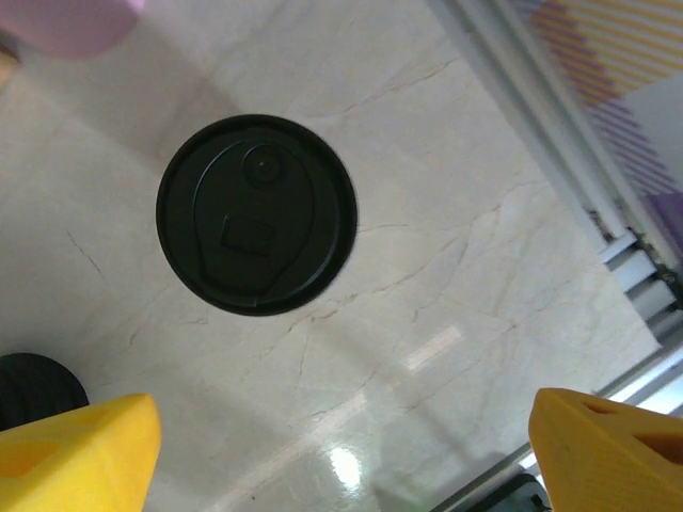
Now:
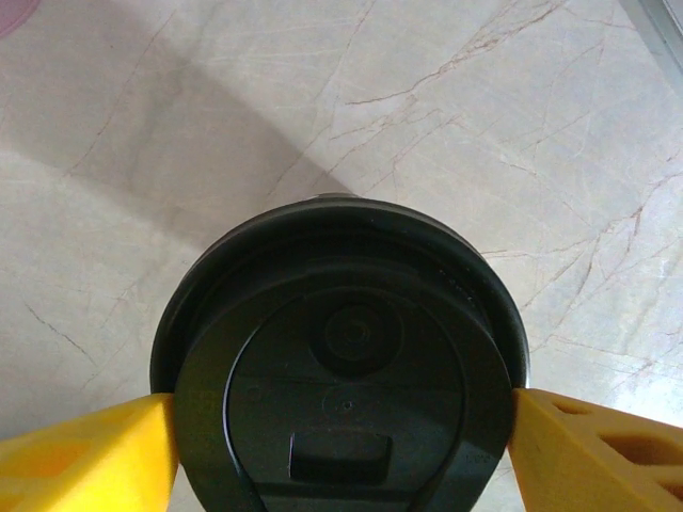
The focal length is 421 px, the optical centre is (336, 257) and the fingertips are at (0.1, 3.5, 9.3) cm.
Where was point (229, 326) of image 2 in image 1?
[202, 153]
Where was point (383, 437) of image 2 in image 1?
[270, 228]
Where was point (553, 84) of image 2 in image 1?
[437, 117]
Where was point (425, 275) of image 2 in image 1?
[305, 148]
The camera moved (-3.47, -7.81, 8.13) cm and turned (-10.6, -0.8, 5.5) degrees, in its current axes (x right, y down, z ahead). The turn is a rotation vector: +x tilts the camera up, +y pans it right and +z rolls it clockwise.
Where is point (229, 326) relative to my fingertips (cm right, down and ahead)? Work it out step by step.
In image 1: (202, 153)
Lens distortion: small
Corrected for the turn = (202, 153) rotated by (10.6, 0.8, -5.5) degrees = (186, 81)
Shift in y = 81 - 326 = -245 px
Pixels from centre = 81 - 257 = -176 px
Depth = (focal length × move down - pixels from centre × move ahead) / shift = (421 × (-7.81) - (-176) × 8.13) / (-245) = (-3288.01 - (-1430.88)) / (-245) = -1857.13 / (-245) = 7.6 cm
Right of the camera = (x - centre x) × depth / focal length = (229 - 336) × 7.6 / 421 = -1.9 cm
Down from the camera = (y - centre y) × depth / focal length = (326 - 257) × 7.6 / 421 = 1.2 cm
Offset = (right, down, depth) - fingertips = (-1.9, 1.2, 7.6) - (0.1, 3.5, 9.3) = (-2.0, -2.3, -1.7) cm
Would the fingertips close on that exact spot? no
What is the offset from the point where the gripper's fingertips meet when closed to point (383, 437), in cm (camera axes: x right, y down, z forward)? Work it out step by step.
In image 1: (270, 228)
Lens distortion: small
Corrected for the turn = (270, 228) rotated by (10.6, 0.8, -5.5) degrees = (268, 155)
Shift in y = 155 - 437 = -282 px
Pixels from centre = 155 - 257 = -102 px
Depth = (focal length × move down - pixels from centre × move ahead) / shift = (421 × (-7.81) - (-102) × 8.13) / (-282) = (-3288.01 - (-829.26)) / (-282) = -2458.75 / (-282) = 8.7 cm
Right of the camera = (x - centre x) × depth / focal length = (383 - 336) × 8.7 / 421 = 1.0 cm
Down from the camera = (y - centre y) × depth / focal length = (437 - 257) × 8.7 / 421 = 3.7 cm
Offset = (right, down, depth) - fingertips = (1.0, 3.7, 8.7) - (0.1, 3.5, 9.3) = (0.9, 0.2, -0.6) cm
Would the fingertips close on that exact spot? yes
